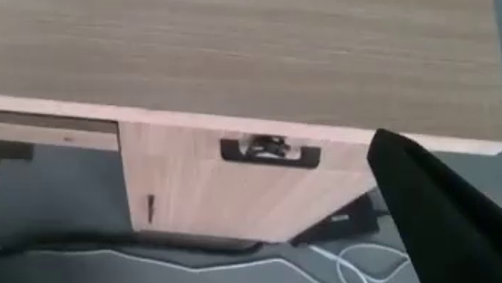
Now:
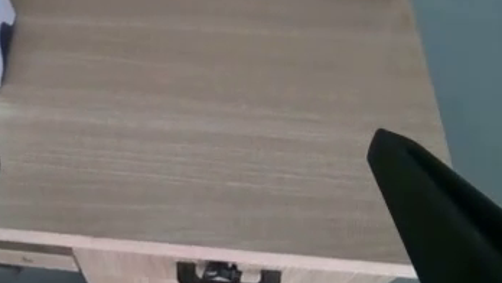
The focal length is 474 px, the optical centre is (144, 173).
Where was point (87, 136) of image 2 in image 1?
[137, 9]
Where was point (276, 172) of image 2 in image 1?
[327, 48]
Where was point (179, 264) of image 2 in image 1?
[223, 141]
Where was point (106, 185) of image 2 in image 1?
[159, 59]
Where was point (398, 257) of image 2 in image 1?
[445, 131]
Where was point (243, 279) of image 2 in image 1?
[288, 154]
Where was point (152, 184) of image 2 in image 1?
[205, 58]
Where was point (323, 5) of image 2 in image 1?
out of view
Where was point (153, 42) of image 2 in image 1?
out of view
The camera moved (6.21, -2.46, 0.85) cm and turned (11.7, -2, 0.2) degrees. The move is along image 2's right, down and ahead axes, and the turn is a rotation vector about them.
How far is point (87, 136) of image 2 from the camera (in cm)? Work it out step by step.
Same point in image 1: (137, 9)
Lens distortion: small
Corrected for the turn = (137, 9) rotated by (-11.7, 2, -0.2) degrees = (153, 112)
Parallax in x = 153 - 87 = 66 px
Pixels from centre = 153 - 144 = 9 px
Depth = (focal length × move right - pixels from centre × move ahead) / parallax = (474 × 6.21 - 9 × 0.85) / 66 = (2943.54 - 7.65) / 66 = 2935.89 / 66 = 44.5 cm
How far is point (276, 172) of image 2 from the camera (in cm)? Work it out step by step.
Same point in image 1: (327, 48)
Lens distortion: small
Corrected for the turn = (327, 48) rotated by (-11.7, 2, -0.2) degrees = (340, 146)
Parallax in x = 340 - 276 = 64 px
Pixels from centre = 340 - 144 = 196 px
Depth = (focal length × move right - pixels from centre × move ahead) / parallax = (474 × 6.21 - 196 × 0.85) / 64 = (2943.54 - 166.6) / 64 = 2776.94 / 64 = 43.4 cm
